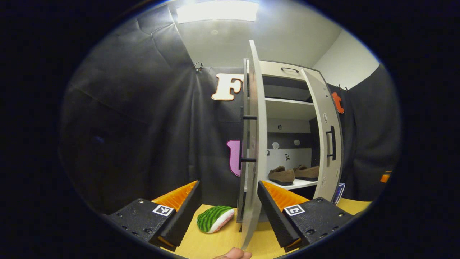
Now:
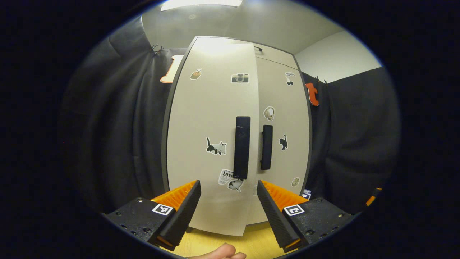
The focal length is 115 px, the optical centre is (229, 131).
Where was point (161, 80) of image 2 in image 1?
[213, 97]
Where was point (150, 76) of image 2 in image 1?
[198, 92]
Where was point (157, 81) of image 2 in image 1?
[207, 97]
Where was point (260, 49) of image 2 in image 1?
[296, 70]
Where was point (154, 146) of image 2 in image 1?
[210, 156]
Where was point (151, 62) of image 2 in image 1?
[196, 79]
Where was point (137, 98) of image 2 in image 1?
[190, 112]
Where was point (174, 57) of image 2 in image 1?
[218, 76]
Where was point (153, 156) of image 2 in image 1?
[208, 164]
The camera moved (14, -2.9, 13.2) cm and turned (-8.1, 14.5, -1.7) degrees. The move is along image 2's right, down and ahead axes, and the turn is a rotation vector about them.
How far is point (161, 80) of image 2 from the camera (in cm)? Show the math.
Match in image 1: (213, 97)
Lens distortion: too large to triangulate
Estimated depth ≈ 62.0 cm
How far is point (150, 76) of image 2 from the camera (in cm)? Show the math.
Match in image 1: (198, 92)
Lens distortion: too large to triangulate
Estimated depth ≈ 60.7 cm
